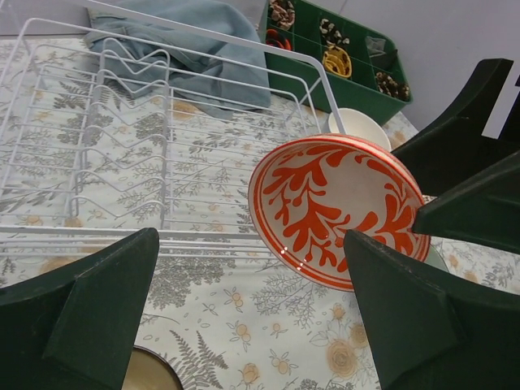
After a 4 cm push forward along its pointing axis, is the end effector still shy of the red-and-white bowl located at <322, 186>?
Yes.
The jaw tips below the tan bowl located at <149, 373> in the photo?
No.
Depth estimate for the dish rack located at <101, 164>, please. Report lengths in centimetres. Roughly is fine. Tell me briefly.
The depth is 40 cm.
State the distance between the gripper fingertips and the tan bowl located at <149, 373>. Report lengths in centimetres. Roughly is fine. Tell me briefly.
Close to 20 cm.
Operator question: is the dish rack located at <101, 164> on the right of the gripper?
No.
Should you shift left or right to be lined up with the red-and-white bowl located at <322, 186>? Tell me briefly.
Going by the photo, right.
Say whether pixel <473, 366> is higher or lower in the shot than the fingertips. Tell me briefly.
In the shot, pixel <473, 366> appears lower than the fingertips.
